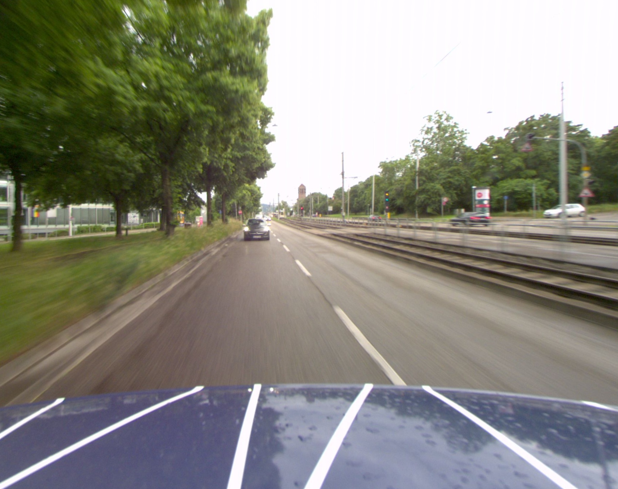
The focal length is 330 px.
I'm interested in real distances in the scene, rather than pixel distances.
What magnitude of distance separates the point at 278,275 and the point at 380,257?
459cm

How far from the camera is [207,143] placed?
13.4 meters

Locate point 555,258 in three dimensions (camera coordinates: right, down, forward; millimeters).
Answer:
(6675, 332, 10410)

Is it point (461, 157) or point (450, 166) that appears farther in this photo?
point (461, 157)

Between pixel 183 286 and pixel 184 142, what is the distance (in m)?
7.63

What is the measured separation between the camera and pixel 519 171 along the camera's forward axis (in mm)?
53526

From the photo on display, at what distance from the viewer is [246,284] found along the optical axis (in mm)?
8044

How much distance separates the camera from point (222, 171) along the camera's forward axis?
1999 cm

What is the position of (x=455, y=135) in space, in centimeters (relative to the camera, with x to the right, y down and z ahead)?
(2512, -1936, 6158)

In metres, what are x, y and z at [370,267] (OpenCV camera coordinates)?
(1.63, 0.63, 9.90)

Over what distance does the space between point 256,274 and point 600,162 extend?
66468mm

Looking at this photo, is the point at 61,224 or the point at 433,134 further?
the point at 433,134

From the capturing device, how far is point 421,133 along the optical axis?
6766cm

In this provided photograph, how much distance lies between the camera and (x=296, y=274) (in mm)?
8756

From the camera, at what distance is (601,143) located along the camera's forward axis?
57699mm

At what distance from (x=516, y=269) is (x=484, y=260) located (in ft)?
4.64

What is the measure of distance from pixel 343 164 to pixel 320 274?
4605cm

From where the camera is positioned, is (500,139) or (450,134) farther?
(450,134)

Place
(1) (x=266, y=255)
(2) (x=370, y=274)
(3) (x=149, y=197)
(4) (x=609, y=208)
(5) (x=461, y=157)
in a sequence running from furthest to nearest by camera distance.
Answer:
(5) (x=461, y=157)
(4) (x=609, y=208)
(3) (x=149, y=197)
(1) (x=266, y=255)
(2) (x=370, y=274)

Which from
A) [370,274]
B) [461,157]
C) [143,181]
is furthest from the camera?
[461,157]

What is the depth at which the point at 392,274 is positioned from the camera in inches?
355

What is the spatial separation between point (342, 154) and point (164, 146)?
4265cm

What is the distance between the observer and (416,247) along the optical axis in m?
15.3
